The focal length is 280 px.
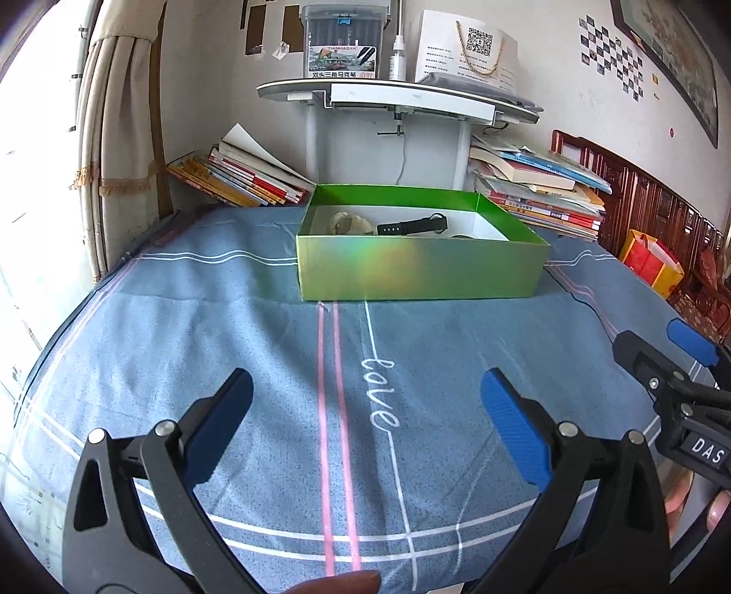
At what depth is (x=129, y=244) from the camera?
0.36m

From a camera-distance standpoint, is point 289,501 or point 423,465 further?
point 423,465

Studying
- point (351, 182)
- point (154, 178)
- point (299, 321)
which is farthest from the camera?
point (351, 182)

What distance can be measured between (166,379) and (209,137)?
620mm

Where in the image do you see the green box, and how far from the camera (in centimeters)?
[421, 270], 27.4 centimeters

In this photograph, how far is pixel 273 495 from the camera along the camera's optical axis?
0.13m

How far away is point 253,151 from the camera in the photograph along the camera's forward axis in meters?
0.45

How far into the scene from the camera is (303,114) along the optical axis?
555 mm

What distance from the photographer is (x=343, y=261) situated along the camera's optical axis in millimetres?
262

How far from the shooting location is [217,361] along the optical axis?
0.21m

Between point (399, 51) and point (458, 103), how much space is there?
0.690 feet

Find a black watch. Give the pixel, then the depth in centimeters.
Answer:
(414,225), 41.9 centimeters

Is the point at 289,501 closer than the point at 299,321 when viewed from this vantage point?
Yes

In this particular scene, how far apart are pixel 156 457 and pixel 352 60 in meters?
0.57

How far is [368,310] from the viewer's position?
28.0cm

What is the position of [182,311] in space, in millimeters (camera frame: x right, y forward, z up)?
(-199, 260, -23)

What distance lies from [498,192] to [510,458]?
18.13 inches

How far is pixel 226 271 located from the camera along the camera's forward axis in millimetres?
324

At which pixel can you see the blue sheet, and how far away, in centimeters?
(274, 366), 21.3 centimeters

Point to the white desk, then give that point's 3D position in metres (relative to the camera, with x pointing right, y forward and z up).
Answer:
(393, 98), at (0.039, 0.324, 0.265)

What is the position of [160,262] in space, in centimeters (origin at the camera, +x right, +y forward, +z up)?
(-31.1, 34.3, 4.1)
